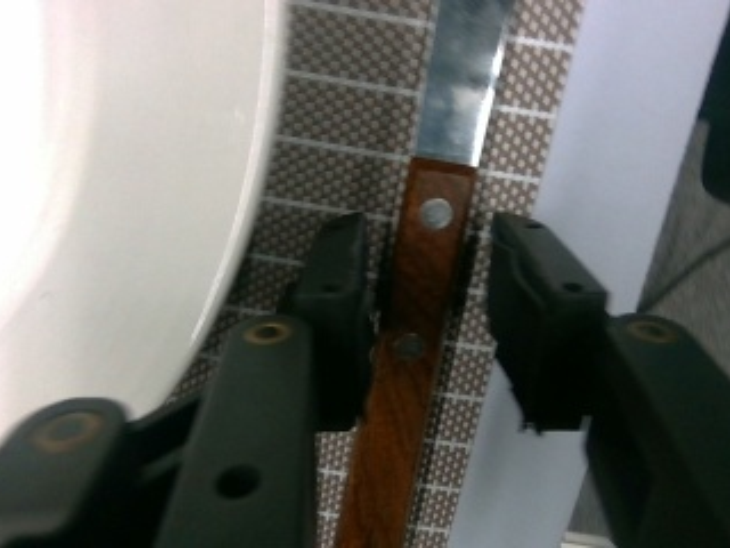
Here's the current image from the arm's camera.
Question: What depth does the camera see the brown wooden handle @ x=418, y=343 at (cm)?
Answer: 10.4

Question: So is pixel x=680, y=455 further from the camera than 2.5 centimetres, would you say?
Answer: yes

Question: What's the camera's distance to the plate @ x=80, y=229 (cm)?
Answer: 9.7

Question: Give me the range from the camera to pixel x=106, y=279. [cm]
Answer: 9.4

